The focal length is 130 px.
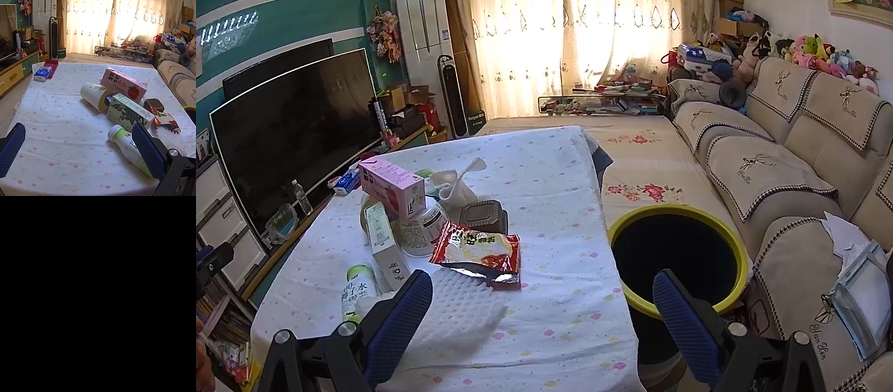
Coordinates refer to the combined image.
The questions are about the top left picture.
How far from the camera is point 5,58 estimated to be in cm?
154.6

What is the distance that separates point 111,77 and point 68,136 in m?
0.186

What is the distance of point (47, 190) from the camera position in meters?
0.183

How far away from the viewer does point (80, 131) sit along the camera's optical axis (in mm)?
318

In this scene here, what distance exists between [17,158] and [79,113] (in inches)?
8.23

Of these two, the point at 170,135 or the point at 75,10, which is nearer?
the point at 170,135

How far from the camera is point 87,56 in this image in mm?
2591

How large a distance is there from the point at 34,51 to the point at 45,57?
322 mm

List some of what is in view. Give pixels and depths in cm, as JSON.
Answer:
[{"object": "green-and-white carton", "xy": [129, 112], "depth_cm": 30.8}, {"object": "white dotted cloth", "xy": [56, 140], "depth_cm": 28.4}]

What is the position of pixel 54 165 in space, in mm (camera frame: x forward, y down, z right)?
(232, 140, -84)

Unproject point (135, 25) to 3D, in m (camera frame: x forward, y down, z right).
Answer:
(2.547, -1.591, 0.902)

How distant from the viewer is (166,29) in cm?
245.2

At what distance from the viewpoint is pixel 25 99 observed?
384mm

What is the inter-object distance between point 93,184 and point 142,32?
3087 millimetres

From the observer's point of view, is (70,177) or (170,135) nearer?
(70,177)

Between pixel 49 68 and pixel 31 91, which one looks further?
pixel 49 68

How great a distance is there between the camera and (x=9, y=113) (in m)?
1.235

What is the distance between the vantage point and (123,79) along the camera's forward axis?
337mm
